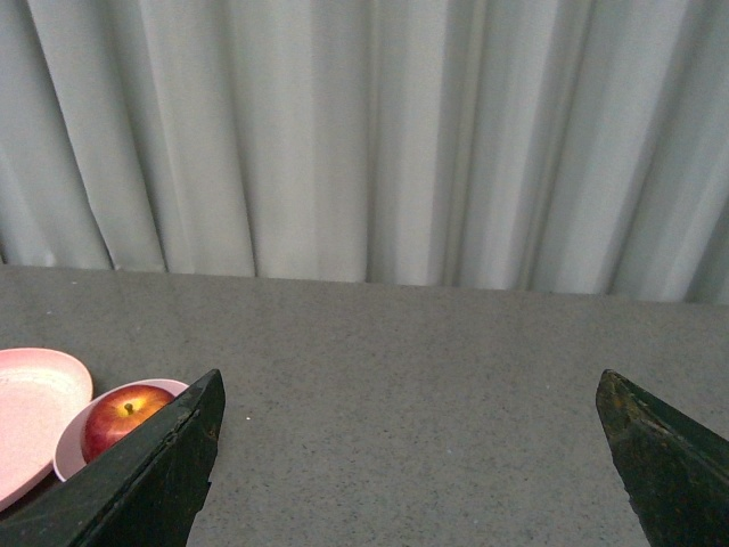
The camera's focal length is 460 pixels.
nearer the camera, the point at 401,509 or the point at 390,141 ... The point at 401,509
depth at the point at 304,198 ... 64.4 cm
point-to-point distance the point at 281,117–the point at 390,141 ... 14.9 cm
